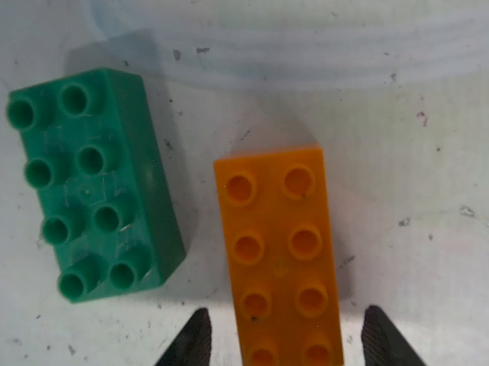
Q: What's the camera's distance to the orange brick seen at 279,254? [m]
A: 0.086
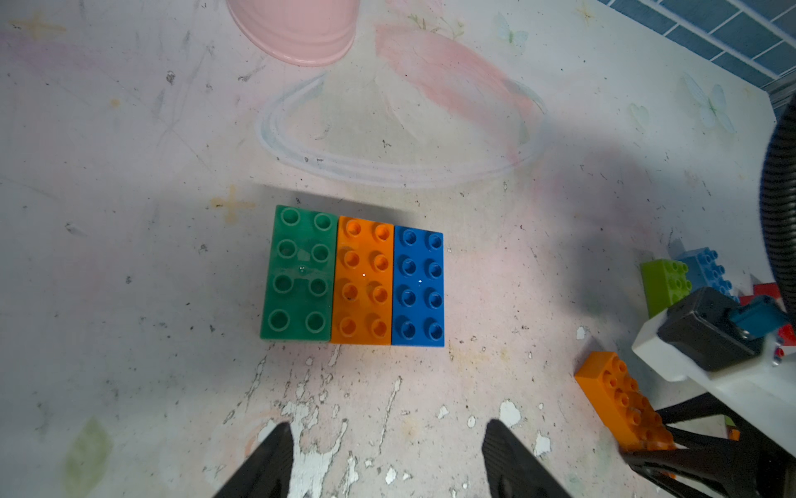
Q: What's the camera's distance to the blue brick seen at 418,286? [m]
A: 0.159
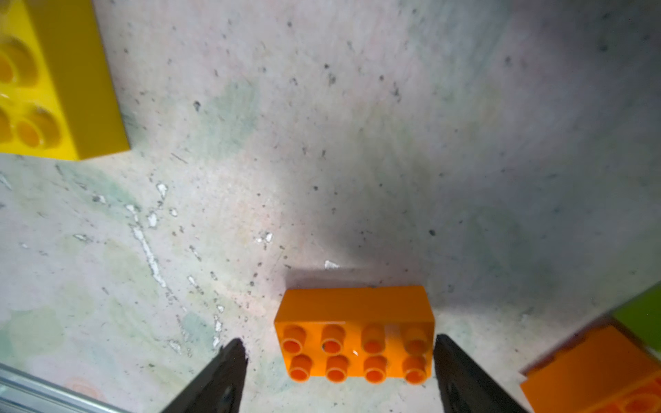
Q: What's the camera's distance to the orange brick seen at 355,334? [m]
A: 0.093
